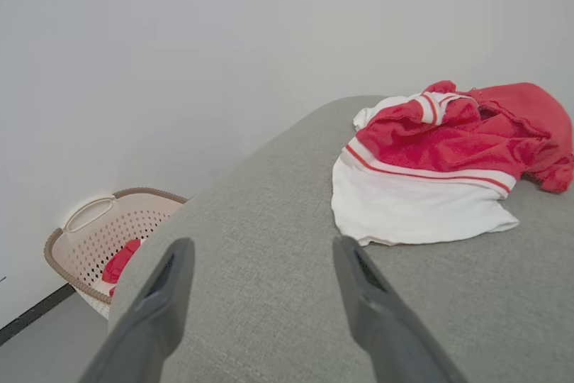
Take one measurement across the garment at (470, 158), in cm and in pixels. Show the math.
Physical span ≈ 20.8 cm
Opposite edges: (333, 171), (571, 149)
Span in pixels = sqrt((571 - 333)^2 + (171 - 149)^2) = 239 px
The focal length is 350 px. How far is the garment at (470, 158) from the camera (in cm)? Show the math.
Distance from the camera = focal length * physical span / span in pixels = 350 * 20.8 / 239 = 30.5 cm
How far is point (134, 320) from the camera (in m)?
0.076
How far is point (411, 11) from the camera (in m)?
0.598
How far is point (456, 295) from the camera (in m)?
0.235
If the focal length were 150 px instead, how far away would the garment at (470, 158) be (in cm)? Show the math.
Distance from the camera = focal length * physical span / span in pixels = 150 * 20.8 / 239 = 13.1 cm
